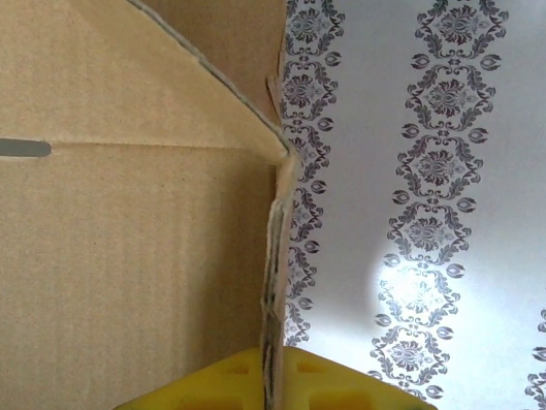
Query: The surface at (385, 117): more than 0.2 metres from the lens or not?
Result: Yes.
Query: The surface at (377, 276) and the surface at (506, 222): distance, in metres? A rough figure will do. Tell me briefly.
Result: About 0.12 metres.
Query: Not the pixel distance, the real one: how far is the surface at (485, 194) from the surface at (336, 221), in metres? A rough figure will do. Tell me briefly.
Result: About 0.13 metres.
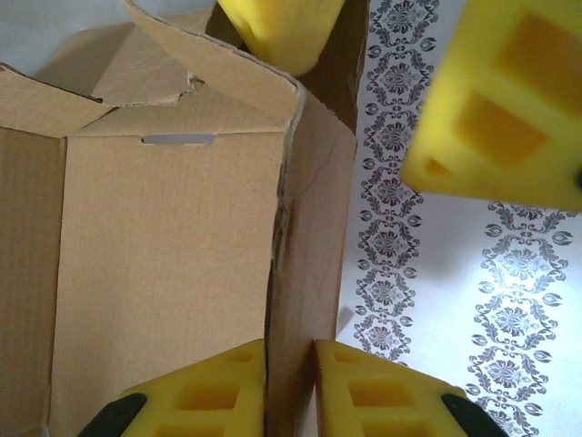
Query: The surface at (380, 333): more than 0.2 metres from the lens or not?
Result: Yes.
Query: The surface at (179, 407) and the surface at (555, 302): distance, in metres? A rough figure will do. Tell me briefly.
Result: About 0.38 metres.
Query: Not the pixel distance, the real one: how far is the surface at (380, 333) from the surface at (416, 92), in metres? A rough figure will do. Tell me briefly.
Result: About 0.28 metres.
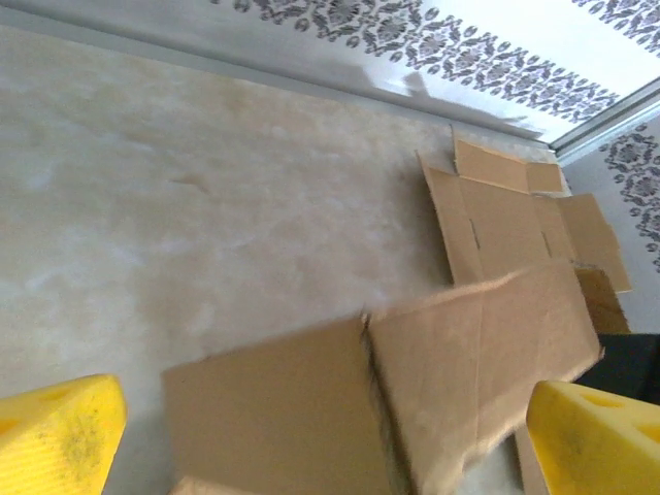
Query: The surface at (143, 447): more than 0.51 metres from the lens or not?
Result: No.
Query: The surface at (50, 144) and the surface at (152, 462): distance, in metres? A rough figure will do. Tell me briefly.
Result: About 0.21 metres.
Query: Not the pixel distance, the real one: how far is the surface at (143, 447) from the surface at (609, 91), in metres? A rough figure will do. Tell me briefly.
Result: About 0.73 metres.
